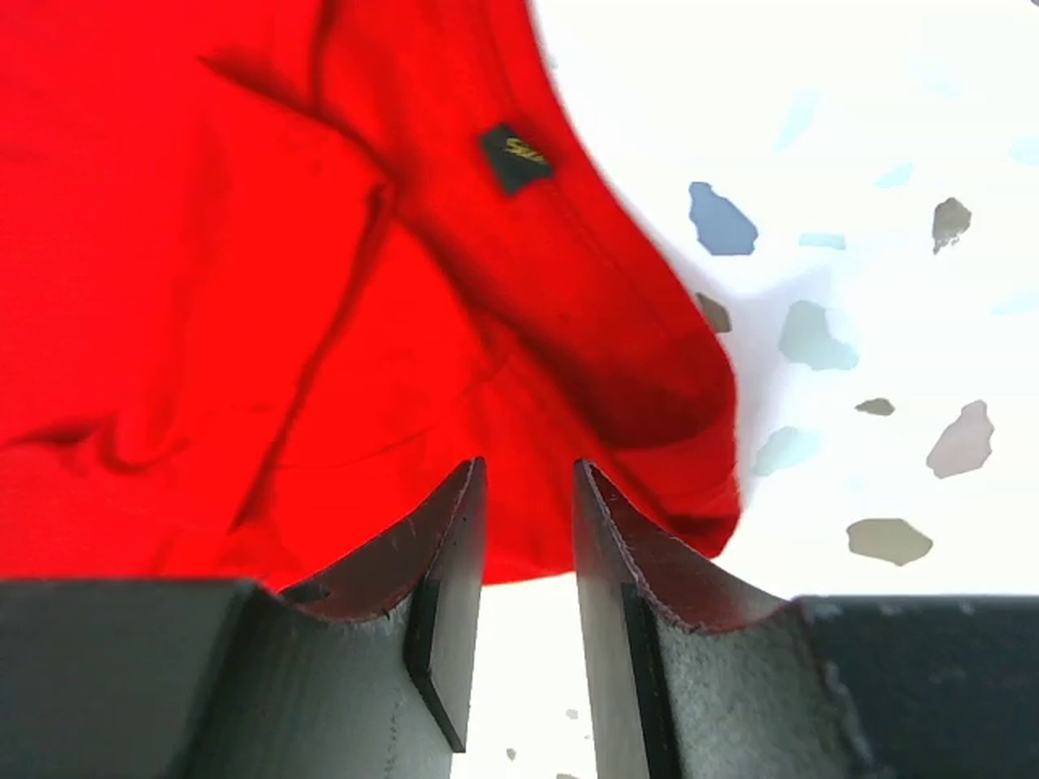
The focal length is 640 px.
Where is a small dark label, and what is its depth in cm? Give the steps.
Location: (517, 163)
Edges: (500, 125), (529, 182)
Apparent span = √((529 − 500)² + (182 − 125)²) = 64 px
Physical span ≈ 1.5 cm
Depth = focal length × physical span ÷ apparent span = 640 × 1.5 ÷ 64 = 15.0 cm
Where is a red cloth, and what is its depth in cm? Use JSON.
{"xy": [283, 304], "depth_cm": 20.1}
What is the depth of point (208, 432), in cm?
23.1
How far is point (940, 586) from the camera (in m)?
0.175
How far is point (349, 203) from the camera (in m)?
0.178
